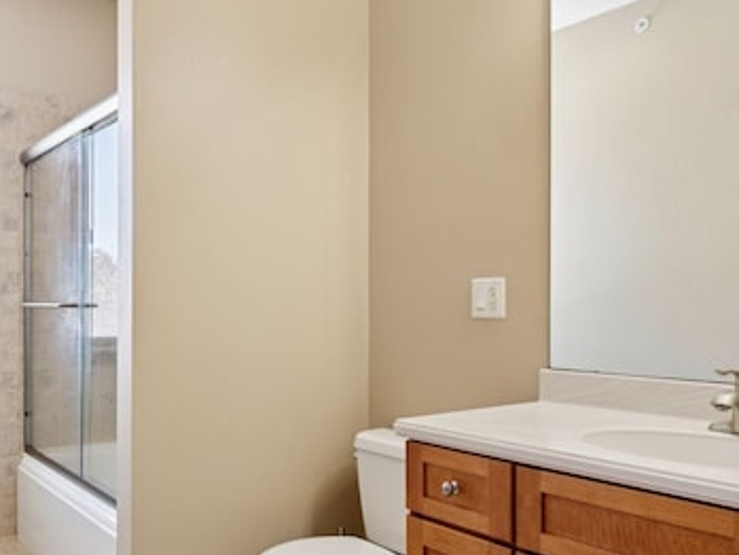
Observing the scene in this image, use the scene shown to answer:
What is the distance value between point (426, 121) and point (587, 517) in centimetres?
141

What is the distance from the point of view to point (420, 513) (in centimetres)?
161

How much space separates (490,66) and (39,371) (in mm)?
2347

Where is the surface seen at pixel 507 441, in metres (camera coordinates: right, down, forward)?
(0.26, 0.32, 1.45)

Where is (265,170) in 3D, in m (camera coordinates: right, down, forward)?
(-0.34, -0.34, 2.30)

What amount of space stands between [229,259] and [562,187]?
97 centimetres

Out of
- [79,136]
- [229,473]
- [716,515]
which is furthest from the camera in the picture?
[79,136]

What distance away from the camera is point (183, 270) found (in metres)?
2.09

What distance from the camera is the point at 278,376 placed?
232 centimetres

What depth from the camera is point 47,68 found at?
3.34 metres

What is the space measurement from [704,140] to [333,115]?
115 cm

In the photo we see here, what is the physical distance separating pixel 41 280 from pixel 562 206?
229cm

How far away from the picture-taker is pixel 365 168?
257 centimetres

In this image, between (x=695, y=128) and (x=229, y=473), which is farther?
(x=229, y=473)

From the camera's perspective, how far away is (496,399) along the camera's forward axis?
215 cm

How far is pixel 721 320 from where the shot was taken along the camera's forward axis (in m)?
1.76

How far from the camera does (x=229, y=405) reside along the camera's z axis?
7.18 ft

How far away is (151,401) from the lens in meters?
2.01

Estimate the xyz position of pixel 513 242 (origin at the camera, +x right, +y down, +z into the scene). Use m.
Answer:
(0.39, -0.09, 2.11)

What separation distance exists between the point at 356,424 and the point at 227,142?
1.07m

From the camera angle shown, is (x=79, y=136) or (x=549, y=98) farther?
(x=79, y=136)

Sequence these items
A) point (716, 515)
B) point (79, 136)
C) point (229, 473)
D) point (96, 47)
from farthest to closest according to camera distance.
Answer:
1. point (96, 47)
2. point (79, 136)
3. point (229, 473)
4. point (716, 515)

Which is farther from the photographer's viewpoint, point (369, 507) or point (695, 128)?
point (369, 507)
